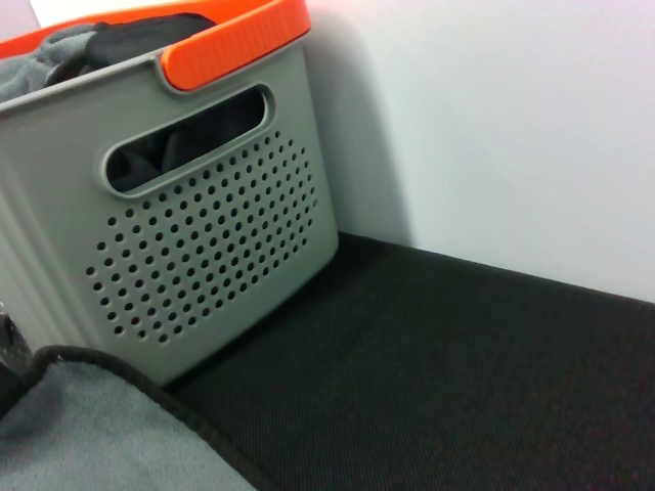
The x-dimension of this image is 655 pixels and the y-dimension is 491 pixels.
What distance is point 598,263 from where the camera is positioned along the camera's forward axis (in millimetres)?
391

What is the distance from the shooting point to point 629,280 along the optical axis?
0.383m

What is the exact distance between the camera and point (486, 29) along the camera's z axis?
361 mm

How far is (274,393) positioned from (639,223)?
238mm

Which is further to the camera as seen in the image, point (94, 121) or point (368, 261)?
point (368, 261)

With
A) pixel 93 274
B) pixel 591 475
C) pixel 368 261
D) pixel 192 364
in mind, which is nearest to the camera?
pixel 591 475

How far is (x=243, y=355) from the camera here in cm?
42.0

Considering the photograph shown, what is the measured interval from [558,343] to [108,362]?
268 mm

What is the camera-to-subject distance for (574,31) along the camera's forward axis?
33.0 centimetres

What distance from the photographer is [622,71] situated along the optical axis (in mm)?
325

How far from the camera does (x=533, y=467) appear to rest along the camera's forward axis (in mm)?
300

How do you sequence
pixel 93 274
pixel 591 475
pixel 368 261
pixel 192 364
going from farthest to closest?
1. pixel 368 261
2. pixel 192 364
3. pixel 93 274
4. pixel 591 475

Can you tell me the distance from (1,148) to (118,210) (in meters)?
0.066

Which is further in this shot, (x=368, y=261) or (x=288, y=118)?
(x=368, y=261)

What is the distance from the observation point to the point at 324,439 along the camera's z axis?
0.342m

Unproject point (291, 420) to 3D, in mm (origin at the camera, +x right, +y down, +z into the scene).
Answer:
(-25, 101, 360)

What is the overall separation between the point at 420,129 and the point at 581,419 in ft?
0.699

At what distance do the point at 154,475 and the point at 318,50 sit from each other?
302 millimetres

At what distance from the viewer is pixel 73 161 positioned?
0.319m

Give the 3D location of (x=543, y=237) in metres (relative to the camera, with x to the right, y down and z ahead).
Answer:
(0.137, -0.006, 0.407)

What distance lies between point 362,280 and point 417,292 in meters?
0.048

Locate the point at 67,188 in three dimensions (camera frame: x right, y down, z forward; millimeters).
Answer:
(-138, -30, 322)
